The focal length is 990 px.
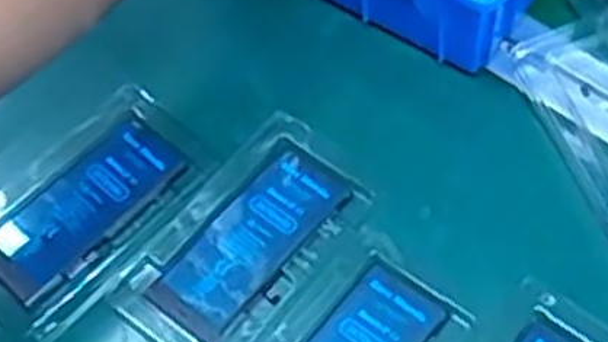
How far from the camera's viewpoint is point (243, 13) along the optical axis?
55.0 centimetres

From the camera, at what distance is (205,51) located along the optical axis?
21.34 inches

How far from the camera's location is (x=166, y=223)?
481 mm

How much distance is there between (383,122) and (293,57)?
64 mm

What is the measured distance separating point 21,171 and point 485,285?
242 mm

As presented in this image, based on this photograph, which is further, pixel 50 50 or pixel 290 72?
pixel 290 72

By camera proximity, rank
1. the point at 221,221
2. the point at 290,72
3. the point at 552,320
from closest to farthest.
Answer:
the point at 552,320
the point at 221,221
the point at 290,72

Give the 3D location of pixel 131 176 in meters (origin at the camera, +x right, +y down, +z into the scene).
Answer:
(-0.084, 0.003, 0.494)

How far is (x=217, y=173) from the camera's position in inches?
19.27

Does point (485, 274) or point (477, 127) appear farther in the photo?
point (477, 127)

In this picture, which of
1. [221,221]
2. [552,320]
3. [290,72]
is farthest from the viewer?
[290,72]

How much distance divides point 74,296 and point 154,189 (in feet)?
0.209

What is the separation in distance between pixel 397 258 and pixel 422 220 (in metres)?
0.026

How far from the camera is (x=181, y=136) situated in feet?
1.669

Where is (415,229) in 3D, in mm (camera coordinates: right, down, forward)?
(53, 28, 465)

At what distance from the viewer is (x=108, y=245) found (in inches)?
18.82

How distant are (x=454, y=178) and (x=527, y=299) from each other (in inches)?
2.97

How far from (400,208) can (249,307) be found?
0.282ft

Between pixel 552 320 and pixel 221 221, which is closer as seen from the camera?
pixel 552 320

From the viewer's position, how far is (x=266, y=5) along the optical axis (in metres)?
0.549

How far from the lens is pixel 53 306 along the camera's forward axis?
1.526 ft

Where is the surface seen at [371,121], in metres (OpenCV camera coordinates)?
(0.035, -0.025, 0.504)

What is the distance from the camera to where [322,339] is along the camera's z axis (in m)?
0.437
